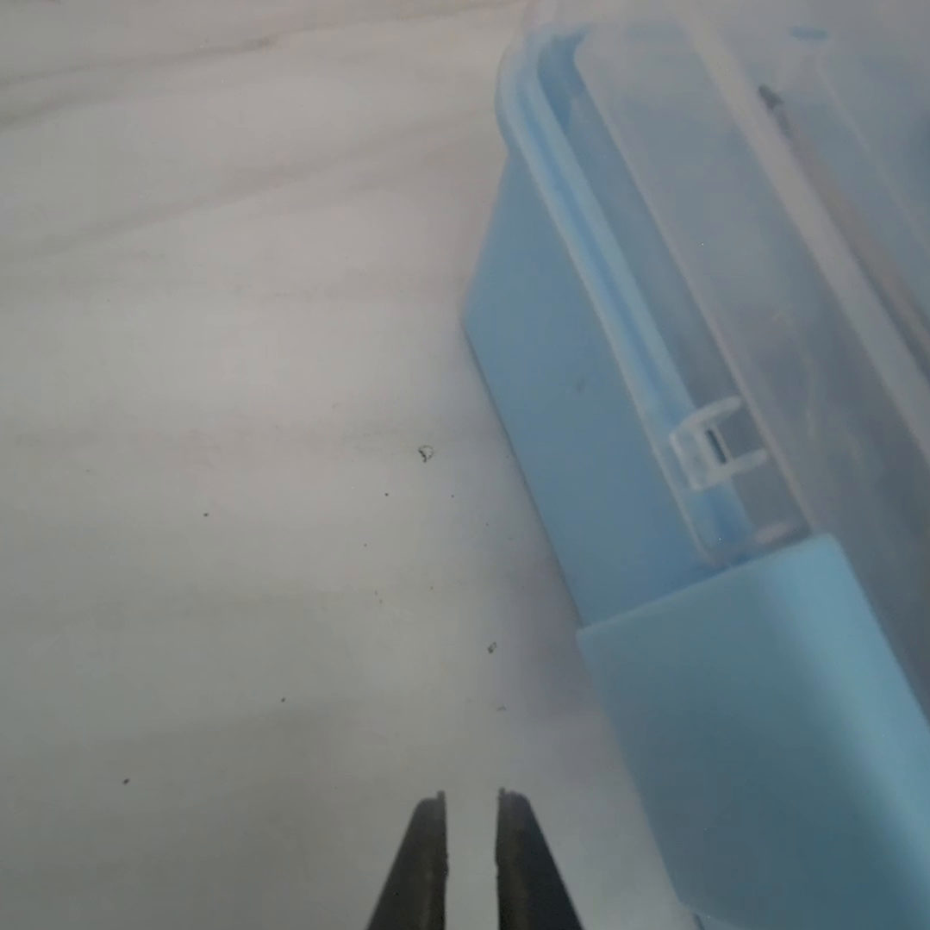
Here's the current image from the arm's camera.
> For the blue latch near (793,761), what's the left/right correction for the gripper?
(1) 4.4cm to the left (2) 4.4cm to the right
(2) 4.4cm to the right
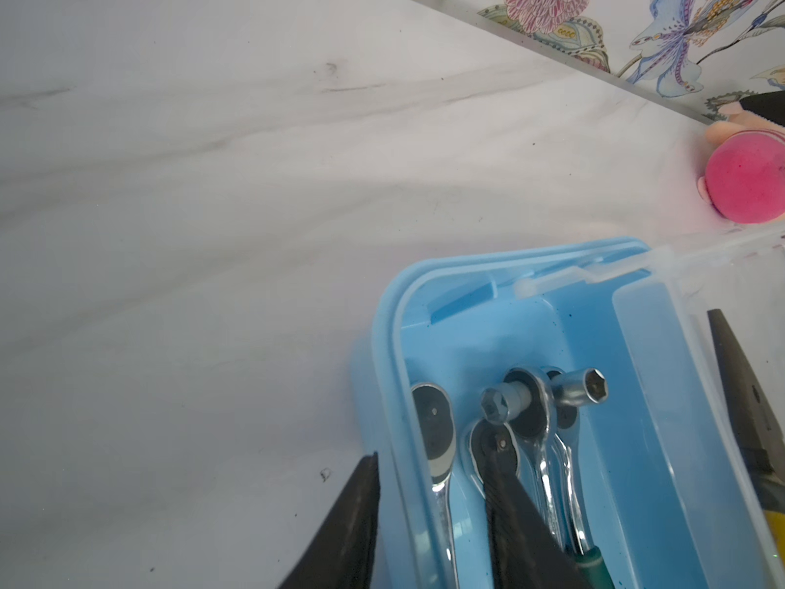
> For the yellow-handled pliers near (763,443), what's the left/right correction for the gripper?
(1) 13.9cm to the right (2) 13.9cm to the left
(1) 13.9cm to the right
